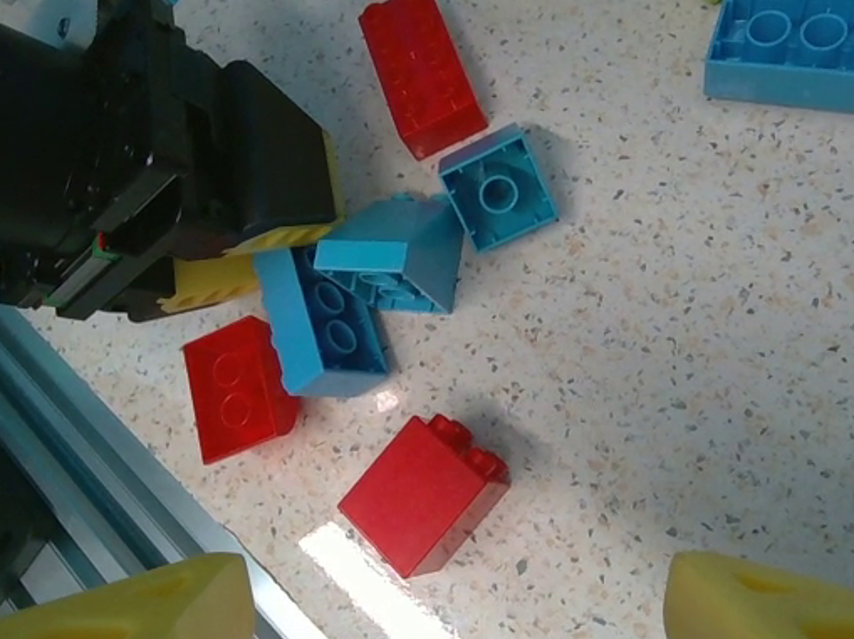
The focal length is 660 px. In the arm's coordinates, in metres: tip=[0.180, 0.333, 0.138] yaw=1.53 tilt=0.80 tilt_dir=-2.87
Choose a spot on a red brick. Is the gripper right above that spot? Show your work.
Red brick: pixel (423, 495)
Going straight down, the gripper lands at: (578, 559)
Error right in the picture ≈ -0.041 m
Error up in the picture ≈ 0.019 m
Picture right, in the arm's axes = (cos(yaw), sin(yaw)) = (cos(1.53), sin(1.53)) = (0.041, 0.999)
Picture up, in the arm's axes = (-sin(yaw), cos(yaw)) = (-0.999, 0.041)
Move = error right × picture right + error up × picture up = -0.041 × (0.041, 0.999) + 0.019 × (-0.999, 0.041) = (-0.021, -0.040) m
Target = tip + move = (0.180, 0.333) + (-0.021, -0.040) = (0.159, 0.293) m
Distance to move = √((-0.021)² + (-0.040)²) = 0.045 m
Lined up (within 0.02 m)? 0.045 ≥ 0.02, so no
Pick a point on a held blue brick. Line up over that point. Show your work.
Held blue brick: pixel (328, 327)
Going straight down, the gripper lands at: (578, 559)
Error right in the picture ≈ -0.077 m
Error up in the picture ≈ 0.077 m
Picture right, in the arm's axes = (cos(yaw), sin(yaw)) = (cos(1.53), sin(1.53)) = (0.041, 0.999)
Picture up, in the arm's axes = (-sin(yaw), cos(yaw)) = (-0.999, 0.041)
Move = error right × picture right + error up × picture up = -0.077 × (0.041, 0.999) + 0.077 × (-0.999, 0.041) = (-0.080, -0.074) m
Target = tip + move = (0.180, 0.333) + (-0.080, -0.074) = (0.100, 0.259) m
Distance to move = √((-0.080)² + (-0.074)²) = 0.109 m
Lined up already (within 0.02 m)? 0.109 ≥ 0.02, so no
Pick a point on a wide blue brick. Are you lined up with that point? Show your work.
Wide blue brick: pixel (827, 47)
Going straight down, the gripper lands at: (578, 559)
Error right in the picture ≈ 0.092 m
Error up in the picture ≈ 0.155 m
Picture right, in the arm's axes = (cos(yaw), sin(yaw)) = (cos(1.53), sin(1.53)) = (0.041, 0.999)
Picture up, in the arm's axes = (-sin(yaw), cos(yaw)) = (-0.999, 0.041)
Move = error right × picture right + error up × picture up = 0.092 × (0.041, 0.999) + 0.155 × (-0.999, 0.041) = (-0.151, 0.098) m
Target = tip + move = (0.180, 0.333) + (-0.151, 0.098) = (0.029, 0.431) m
Distance to move = √((-0.151)² + 0.098²) = 0.180 m
Lined up (within 0.02 m)? 0.180 ≥ 0.02, so no
